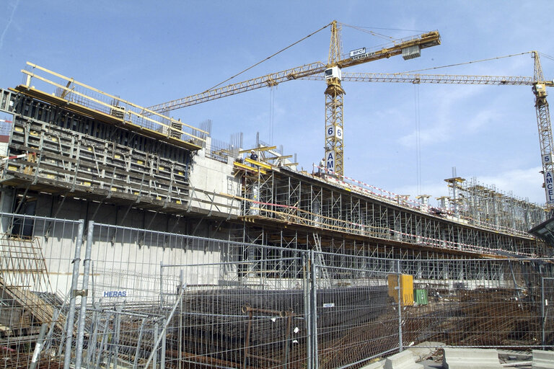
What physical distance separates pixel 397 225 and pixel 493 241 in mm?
24681

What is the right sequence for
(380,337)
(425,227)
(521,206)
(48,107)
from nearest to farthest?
(380,337), (48,107), (425,227), (521,206)

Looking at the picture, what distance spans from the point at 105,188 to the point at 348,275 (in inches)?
491

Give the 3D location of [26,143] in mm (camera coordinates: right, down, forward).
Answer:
(-9783, -1591, 16609)

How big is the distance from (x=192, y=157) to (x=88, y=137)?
560 centimetres

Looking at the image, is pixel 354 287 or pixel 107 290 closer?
pixel 354 287

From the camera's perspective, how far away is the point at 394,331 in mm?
9805

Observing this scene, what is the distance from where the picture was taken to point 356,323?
8.42 meters

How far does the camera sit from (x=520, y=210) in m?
74.6

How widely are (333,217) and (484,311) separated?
2463cm

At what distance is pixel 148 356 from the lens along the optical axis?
27.7 feet

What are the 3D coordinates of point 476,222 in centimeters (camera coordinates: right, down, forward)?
(2588, 491, 5522)

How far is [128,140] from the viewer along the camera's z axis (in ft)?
65.9

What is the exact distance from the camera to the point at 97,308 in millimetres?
8953

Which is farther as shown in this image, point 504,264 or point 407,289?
point 504,264

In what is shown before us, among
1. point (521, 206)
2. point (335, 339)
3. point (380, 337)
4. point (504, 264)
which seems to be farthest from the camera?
point (521, 206)

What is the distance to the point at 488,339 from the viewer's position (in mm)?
10688

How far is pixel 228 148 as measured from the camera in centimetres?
2595

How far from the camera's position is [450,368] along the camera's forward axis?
8680 mm

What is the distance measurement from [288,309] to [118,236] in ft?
42.0

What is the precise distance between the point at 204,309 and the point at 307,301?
3016 millimetres

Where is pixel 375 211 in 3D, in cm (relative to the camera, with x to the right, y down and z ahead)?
(871, 239, 3766)

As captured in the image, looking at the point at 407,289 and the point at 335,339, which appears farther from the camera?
the point at 407,289
